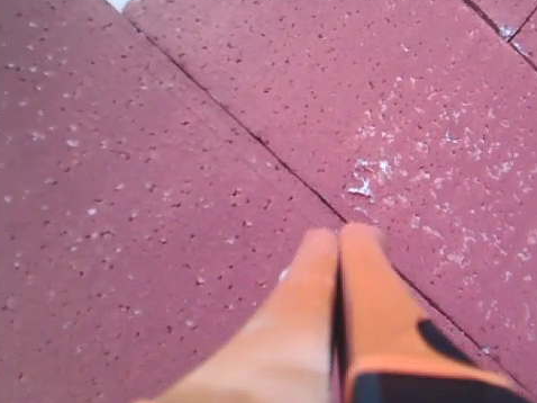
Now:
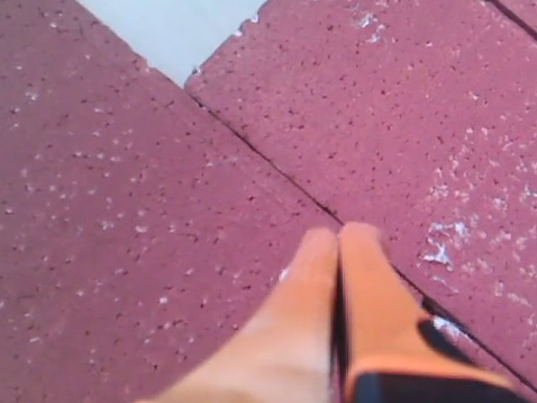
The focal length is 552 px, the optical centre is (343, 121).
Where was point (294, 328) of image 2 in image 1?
on the gripper
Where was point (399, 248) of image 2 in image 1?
[325, 179]
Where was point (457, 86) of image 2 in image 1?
[390, 36]
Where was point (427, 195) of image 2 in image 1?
[355, 134]
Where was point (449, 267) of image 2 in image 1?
[371, 199]
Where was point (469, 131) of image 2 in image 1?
[398, 79]
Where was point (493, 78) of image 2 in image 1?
[424, 32]
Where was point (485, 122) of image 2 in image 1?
[414, 72]
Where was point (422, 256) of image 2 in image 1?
[347, 188]
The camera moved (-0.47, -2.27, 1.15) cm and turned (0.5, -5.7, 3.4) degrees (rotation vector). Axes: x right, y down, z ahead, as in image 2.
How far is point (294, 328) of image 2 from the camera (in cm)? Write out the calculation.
In image 1: it moves with the camera, so can't triangulate
Estimated depth: about 7.8 cm
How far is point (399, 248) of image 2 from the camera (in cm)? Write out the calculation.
In image 1: (325, 179)
Lens distortion: small
Without the rotation = (325, 179) rotated by (-0.5, 5.7, -3.4) degrees = (384, 183)
Disparity in y = 183 - 248 = -65 px
Pixels from centre = 183 - 121 = 62 px
Depth = (focal length * move down - pixels from centre * move ahead) / disparity = (552 * (-2.27) - 62 * 1.15) / (-65) = (-1253.04 - 71.3) / (-65) = -1324.34 / (-65) = 20.4 cm
